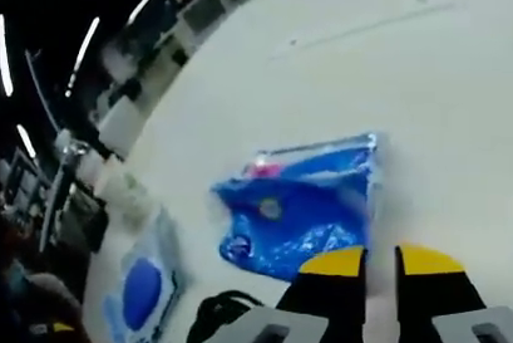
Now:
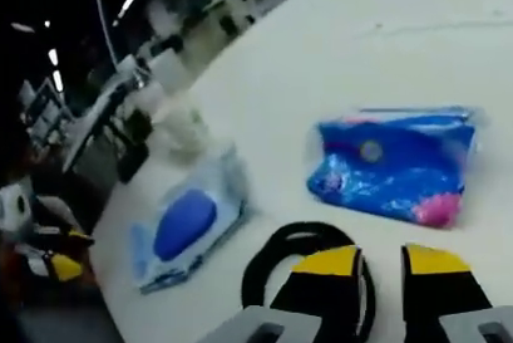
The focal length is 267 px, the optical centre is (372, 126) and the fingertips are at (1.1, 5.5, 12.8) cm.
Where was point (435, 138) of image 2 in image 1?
[330, 189]
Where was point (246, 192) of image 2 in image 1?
[180, 258]
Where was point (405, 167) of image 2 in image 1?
[307, 223]
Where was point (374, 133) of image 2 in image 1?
[270, 188]
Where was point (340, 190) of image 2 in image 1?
[250, 254]
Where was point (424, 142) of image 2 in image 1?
[320, 194]
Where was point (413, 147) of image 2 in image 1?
[310, 200]
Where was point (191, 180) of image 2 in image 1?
[137, 248]
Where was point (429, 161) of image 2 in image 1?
[329, 214]
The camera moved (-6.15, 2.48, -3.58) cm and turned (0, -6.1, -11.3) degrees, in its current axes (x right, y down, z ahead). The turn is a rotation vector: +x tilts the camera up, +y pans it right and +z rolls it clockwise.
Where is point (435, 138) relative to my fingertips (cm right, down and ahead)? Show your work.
Same point in image 1: (330, 189)
Lens distortion: small
Without the rotation = (330, 189) rotated by (0, 6.1, 11.3) degrees = (347, 182)
Shift in x = 347 - 435 = -88 px
Pixels from centre = 347 - 372 = -25 px
Depth = (focal length * move right - pixels from centre * move ahead) / shift = (267 * (-6.15) - (-25) * (-3.58)) / (-88) = (-1642.05 - 89.5) / (-88) = -1731.55 / (-88) = 19.7 cm
Right of the camera ~ 4.8 cm
Down from the camera ~ 0.9 cm
From the fingertips = (right, down, depth) - fingertips = (4.8, 0.9, 19.7) - (1.1, 5.5, 12.8) = (3.7, -4.6, 6.9) cm
Would the fingertips close on that exact spot? no
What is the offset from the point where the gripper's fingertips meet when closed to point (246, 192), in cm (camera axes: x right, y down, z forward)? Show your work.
Same point in image 1: (180, 258)
Lens distortion: too large to triangulate
Depth by eye ~ 24.6 cm
Right of the camera ~ -12.9 cm
Down from the camera ~ 6.7 cm
From the fingertips = (right, down, depth) - fingertips = (-12.9, 6.7, 24.6) - (1.1, 5.5, 12.8) = (-14.0, 1.2, 11.8) cm
Would the fingertips close on that exact spot? no
